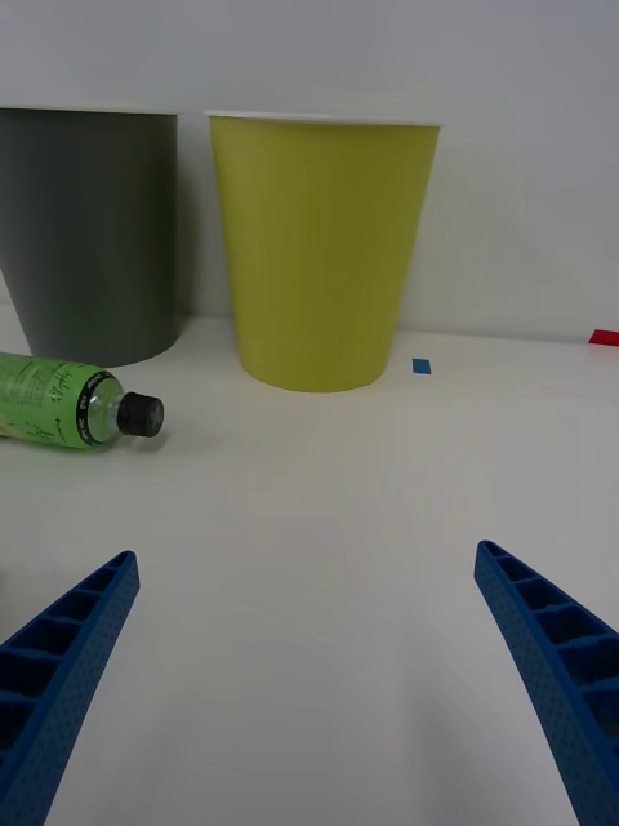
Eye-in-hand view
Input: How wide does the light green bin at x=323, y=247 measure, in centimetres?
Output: Around 16.8 centimetres.
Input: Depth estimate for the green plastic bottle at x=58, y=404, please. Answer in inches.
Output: Around 13.8 inches.
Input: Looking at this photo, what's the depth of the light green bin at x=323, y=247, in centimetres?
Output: Around 40.3 centimetres.
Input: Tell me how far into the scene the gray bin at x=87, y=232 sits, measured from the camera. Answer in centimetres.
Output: Around 43.5 centimetres.
